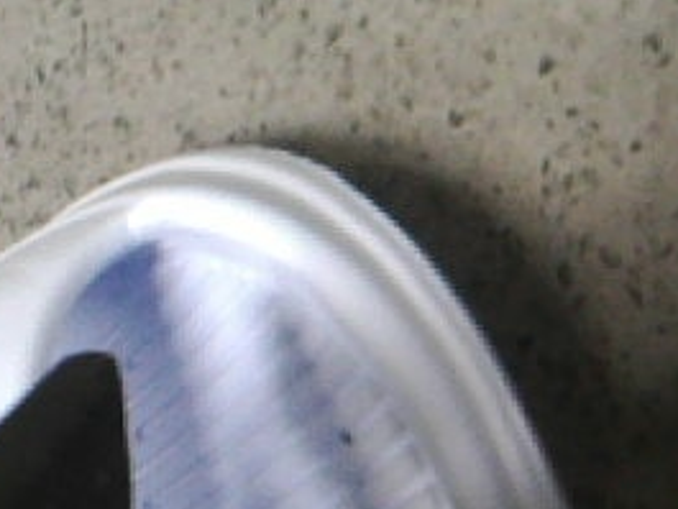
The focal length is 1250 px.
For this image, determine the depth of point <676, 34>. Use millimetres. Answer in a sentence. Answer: Point <676, 34> has a depth from the camera of 135 millimetres.
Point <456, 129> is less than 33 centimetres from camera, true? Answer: Yes.
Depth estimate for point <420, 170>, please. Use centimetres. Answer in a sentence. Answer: From the viewpoint of this photo, point <420, 170> is 15.8 centimetres away.
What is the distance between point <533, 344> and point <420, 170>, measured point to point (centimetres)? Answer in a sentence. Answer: The straight-line distance between point <533, 344> and point <420, 170> is 2.7 centimetres.
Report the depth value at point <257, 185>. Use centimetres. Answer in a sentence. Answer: The z-distance from the camera to point <257, 185> is 14.5 centimetres.
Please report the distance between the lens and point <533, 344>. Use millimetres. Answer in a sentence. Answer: From the lens, point <533, 344> is about 147 millimetres away.
